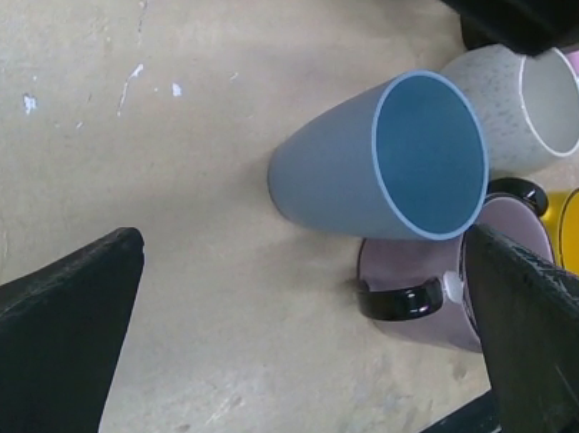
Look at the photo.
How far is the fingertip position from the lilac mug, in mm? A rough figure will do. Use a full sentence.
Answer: The Euclidean distance from the gripper fingertips to the lilac mug is 143 mm.
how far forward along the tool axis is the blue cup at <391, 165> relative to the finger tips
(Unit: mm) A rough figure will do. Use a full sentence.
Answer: In the gripper's forward direction, the gap from the tips to the blue cup at <391, 165> measures 125 mm.
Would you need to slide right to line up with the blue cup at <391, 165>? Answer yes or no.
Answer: Yes
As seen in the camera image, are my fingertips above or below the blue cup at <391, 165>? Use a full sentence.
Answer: In the camera image, the fingertips are below the blue cup at <391, 165>.
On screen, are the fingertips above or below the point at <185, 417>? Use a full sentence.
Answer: In the image, the fingertips are above the point at <185, 417>.
